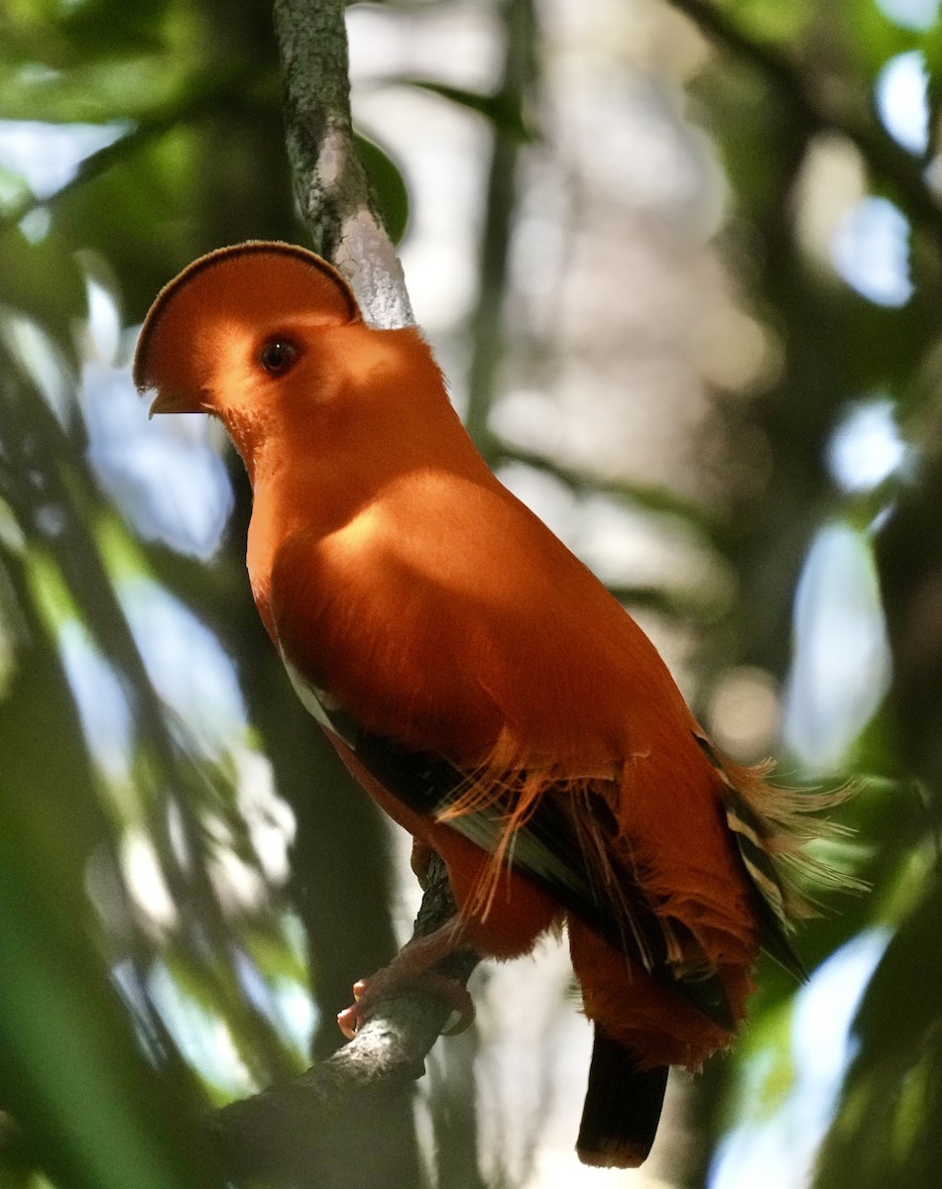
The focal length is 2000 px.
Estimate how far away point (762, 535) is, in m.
0.765
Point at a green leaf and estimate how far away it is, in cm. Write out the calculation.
Position in the image: (386, 185)
Endpoints: (358, 132), (404, 234)
Apparent size = sqrt((404 - 358)^2 + (234 - 132)^2) = 112 px
Physical size ≈ 3.8 cm
Depth = focal length * physical size / apparent size = 2000 * 3.8 / 112 = 67.9 cm
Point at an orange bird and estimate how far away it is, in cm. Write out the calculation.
Position in the image: (484, 678)
Endpoints: (206, 257), (720, 1041)
Apparent size = sqrt((720 - 206)^2 + (1041 - 257)^2) = 937 px
Physical size ≈ 23.2 cm
Depth = focal length * physical size / apparent size = 2000 * 23.2 / 937 = 49.5 cm
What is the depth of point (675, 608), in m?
0.735
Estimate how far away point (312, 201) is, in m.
0.610
